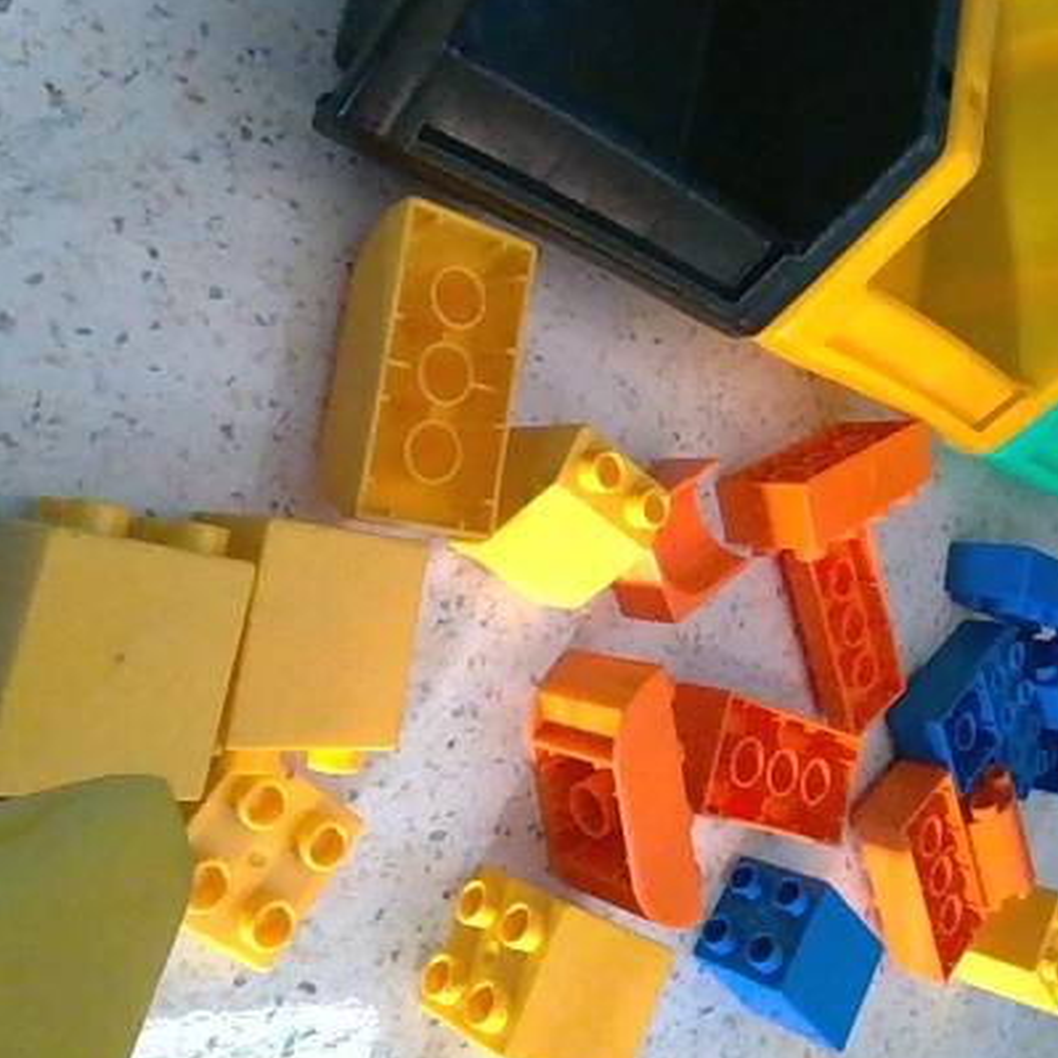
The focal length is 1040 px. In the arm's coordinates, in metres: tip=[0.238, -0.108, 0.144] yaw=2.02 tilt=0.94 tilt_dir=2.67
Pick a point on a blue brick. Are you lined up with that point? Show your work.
Blue brick: pixel (786, 942)
Spot straight below the gripper: (216, 684)
Gap right in the picture ~ 0.152 m
Gap up in the picture ~ -0.088 m
Picture right, in the arm's axes = (cos(yaw), sin(yaw)) = (cos(2.02), sin(2.02)) = (-0.434, 0.901)
Picture up, in the arm's axes = (-sin(yaw), cos(yaw)) = (-0.901, -0.434)
Move = gap right * picture right + gap up * picture up = 0.152 * (-0.434, 0.901) + (-0.088) * (-0.901, -0.434) = (0.013, 0.175) m
New position = tip + move = (0.238, -0.108) + (0.013, 0.175) = (0.251, 0.067) m
Distance to move = sqrt(0.013**2 + 0.175**2) = 0.175 m
Lined up (within 0.02 m)? 0.175 >= 0.02, so no
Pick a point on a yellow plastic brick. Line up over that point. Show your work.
Yellow plastic brick: pixel (550, 985)
Spot straight below the gripper: (216, 684)
Gap right in the picture ~ 0.069 m
Gap up in the picture ~ -0.070 m
Picture right, in the arm's axes = (cos(yaw), sin(yaw)) = (cos(2.02), sin(2.02)) = (-0.434, 0.901)
Picture up, in the arm's axes = (-sin(yaw), cos(yaw)) = (-0.901, -0.434)
Move = gap right * picture right + gap up * picture up = 0.069 * (-0.434, 0.901) + (-0.070) * (-0.901, -0.434) = (0.033, 0.093) m
New position = tip + move = (0.238, -0.108) + (0.033, 0.093) = (0.271, -0.015) m
Distance to move = sqrt(0.033**2 + 0.093**2) = 0.099 m
Lined up before moving (within 0.02 m)? 0.099 >= 0.02, so no
